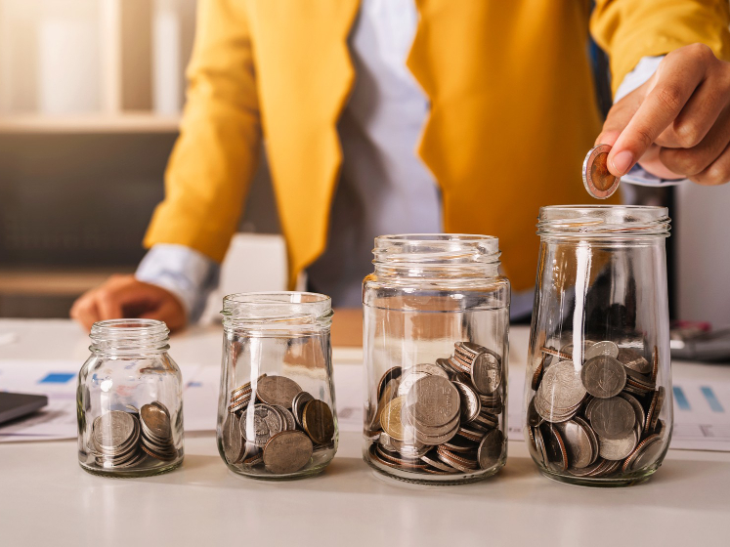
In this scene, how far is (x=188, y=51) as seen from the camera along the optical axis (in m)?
2.23

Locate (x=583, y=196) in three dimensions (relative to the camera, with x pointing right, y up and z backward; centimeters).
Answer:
(42, 15, -137)

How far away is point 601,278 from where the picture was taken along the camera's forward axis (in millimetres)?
467

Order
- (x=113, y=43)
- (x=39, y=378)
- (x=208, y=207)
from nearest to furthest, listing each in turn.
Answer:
(x=39, y=378) < (x=208, y=207) < (x=113, y=43)

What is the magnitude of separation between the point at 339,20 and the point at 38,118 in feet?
4.60

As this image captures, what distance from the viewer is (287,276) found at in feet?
4.91

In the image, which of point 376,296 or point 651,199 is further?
point 651,199

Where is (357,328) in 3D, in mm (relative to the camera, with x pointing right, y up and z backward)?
(-12, -81, -1053)

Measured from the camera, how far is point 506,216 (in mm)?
1285

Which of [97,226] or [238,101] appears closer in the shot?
[238,101]

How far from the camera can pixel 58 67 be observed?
2.24 meters

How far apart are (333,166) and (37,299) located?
157cm

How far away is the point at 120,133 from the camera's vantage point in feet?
7.69

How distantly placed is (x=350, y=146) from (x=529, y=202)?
14.0 inches

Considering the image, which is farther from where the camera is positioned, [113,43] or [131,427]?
[113,43]

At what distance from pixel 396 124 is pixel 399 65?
11 centimetres

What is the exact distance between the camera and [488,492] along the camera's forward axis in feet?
1.54

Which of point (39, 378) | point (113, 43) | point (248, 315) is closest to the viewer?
point (248, 315)

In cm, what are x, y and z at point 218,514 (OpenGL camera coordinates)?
(-9, -15, -44)

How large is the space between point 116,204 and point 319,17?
1295mm

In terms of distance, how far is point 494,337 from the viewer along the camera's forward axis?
1.58 feet

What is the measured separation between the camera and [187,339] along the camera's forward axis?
1.07 m

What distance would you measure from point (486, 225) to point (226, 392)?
2.81ft
